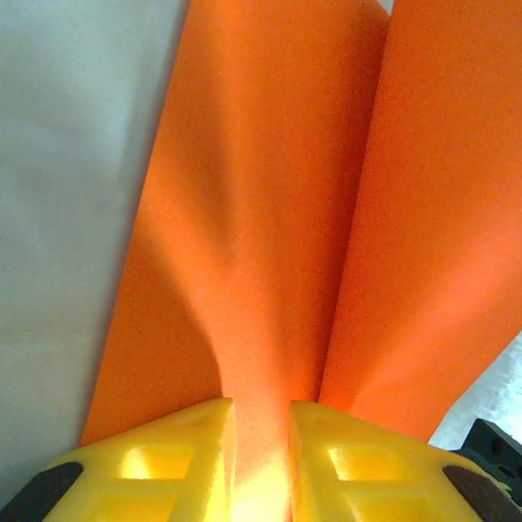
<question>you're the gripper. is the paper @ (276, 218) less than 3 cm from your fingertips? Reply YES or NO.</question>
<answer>NO.</answer>
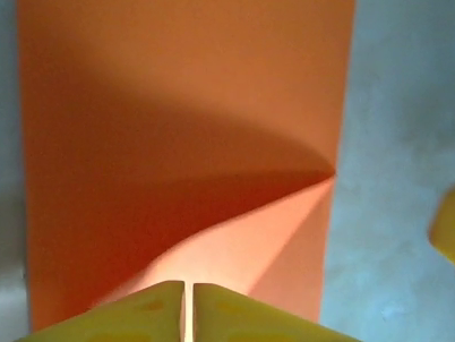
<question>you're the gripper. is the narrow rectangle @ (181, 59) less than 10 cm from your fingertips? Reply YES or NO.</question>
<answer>YES.</answer>
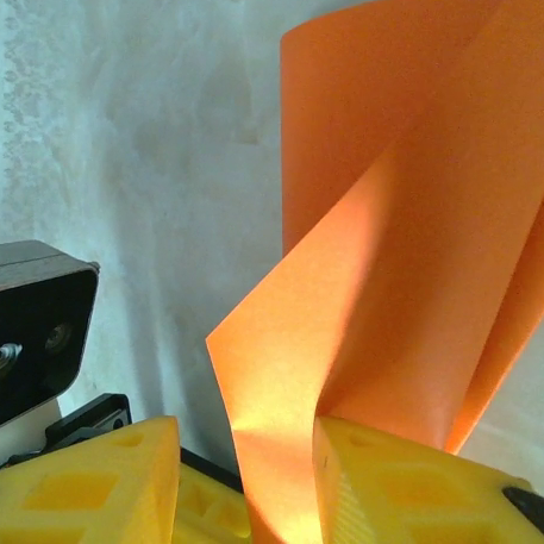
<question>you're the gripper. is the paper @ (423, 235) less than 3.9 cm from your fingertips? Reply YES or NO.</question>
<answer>NO.</answer>
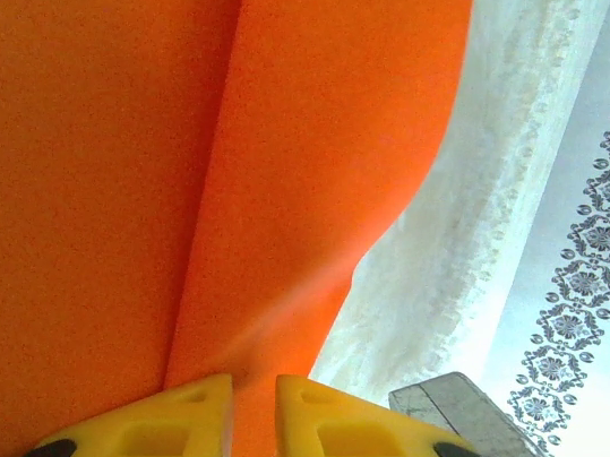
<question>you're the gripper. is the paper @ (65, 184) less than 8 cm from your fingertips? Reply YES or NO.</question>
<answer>YES.</answer>
